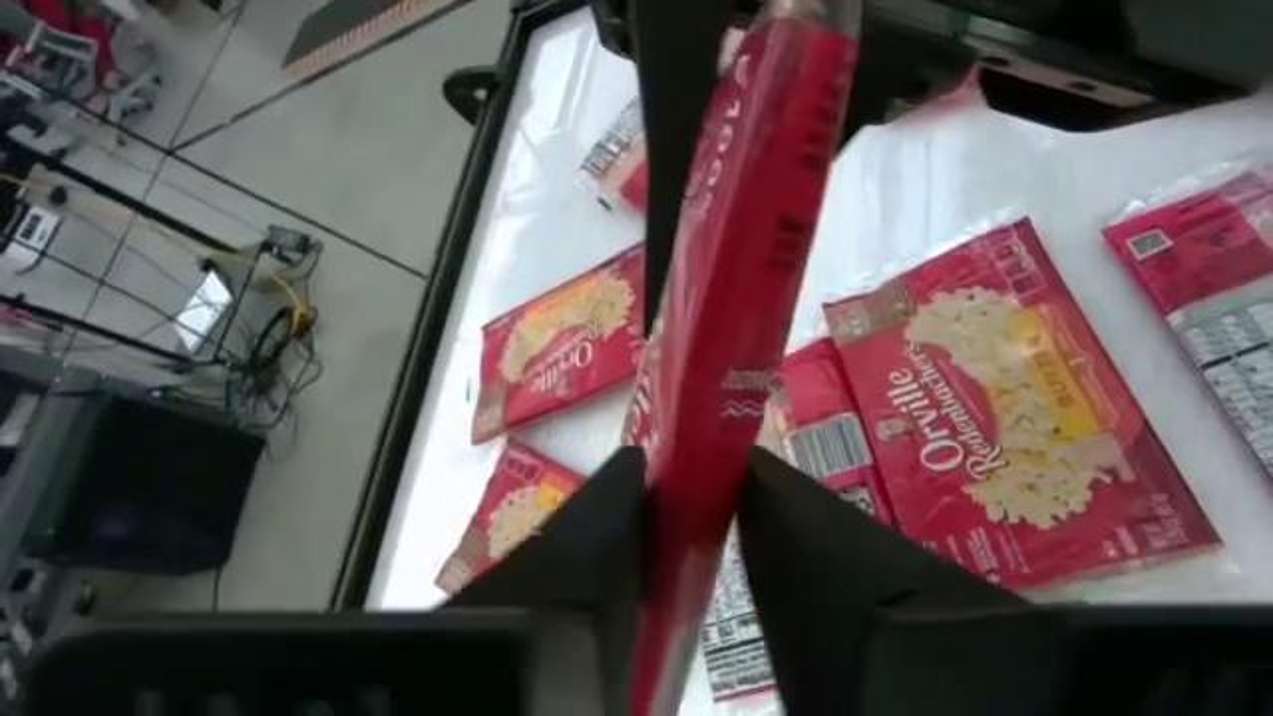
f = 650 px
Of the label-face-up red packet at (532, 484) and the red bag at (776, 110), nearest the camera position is the red bag.
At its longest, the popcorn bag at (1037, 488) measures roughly 0.152 meters.
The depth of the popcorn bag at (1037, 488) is 0.257 meters.
